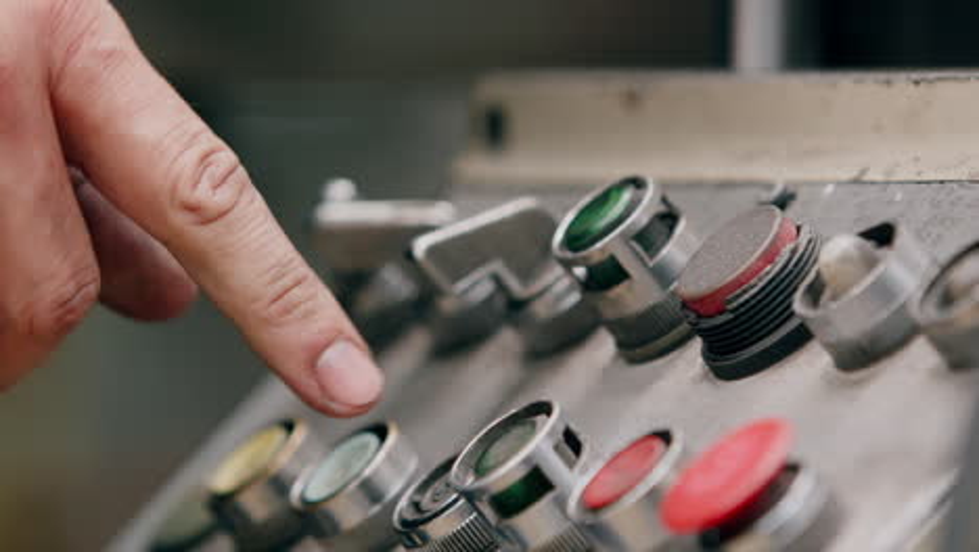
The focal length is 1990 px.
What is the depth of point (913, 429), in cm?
38.8
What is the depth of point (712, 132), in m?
0.537
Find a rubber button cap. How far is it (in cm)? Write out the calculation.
Pixel: (726, 477)
Endpoints: (666, 525), (789, 425)
Apparent span = √((789 − 666)² + (525 − 425)²) = 159 px
Actual span ≈ 3.0 cm
Distance = focal length × actual span / apparent span = 1990 × 3.0 / 159 = 37.5 cm
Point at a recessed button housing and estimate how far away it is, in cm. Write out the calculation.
Pixel: (630, 264)
Endpoints: (609, 185), (655, 356)
Apparent span = √((655 − 609)² + (356 − 185)²) = 177 px
Actual span ≈ 4.1 cm
Distance = focal length × actual span / apparent span = 1990 × 4.1 / 177 = 46.1 cm
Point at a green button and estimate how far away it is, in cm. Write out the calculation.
Pixel: (342, 467)
Endpoints: (304, 500), (375, 435)
Apparent span = √((375 − 304)² + (500 − 435)²) = 96 px
Actual span ≈ 2.4 cm
Distance = focal length × actual span / apparent span = 1990 × 2.4 / 96 = 49.8 cm
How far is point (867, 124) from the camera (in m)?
0.486
